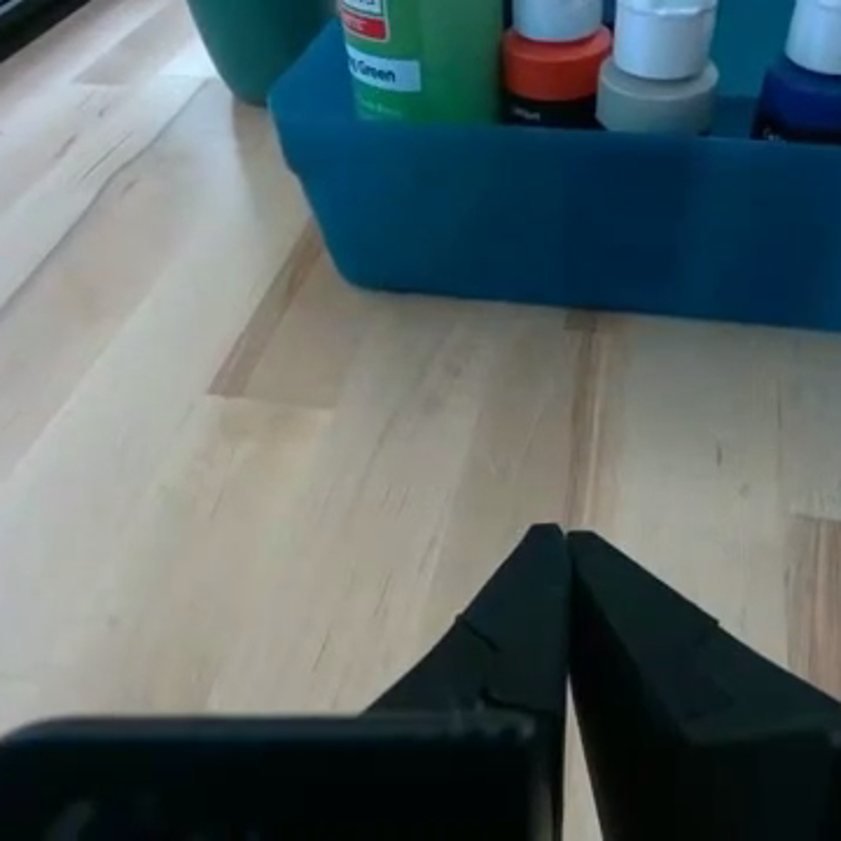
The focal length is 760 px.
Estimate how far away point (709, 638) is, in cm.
7.2
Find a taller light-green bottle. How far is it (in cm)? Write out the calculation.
Pixel: (424, 43)
Endpoints: (349, 61), (498, 61)
Apparent size = 498 - 349 = 149 px
Real size ≈ 4.5 cm
Depth = focal length × real size / apparent size = 760 × 4.5 / 149 = 23.0 cm
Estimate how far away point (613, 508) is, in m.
0.21
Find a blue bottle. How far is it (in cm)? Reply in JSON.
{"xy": [823, 94], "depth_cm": 20.5}
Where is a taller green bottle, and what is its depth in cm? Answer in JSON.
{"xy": [262, 43], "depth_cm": 35.5}
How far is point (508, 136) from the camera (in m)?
0.21
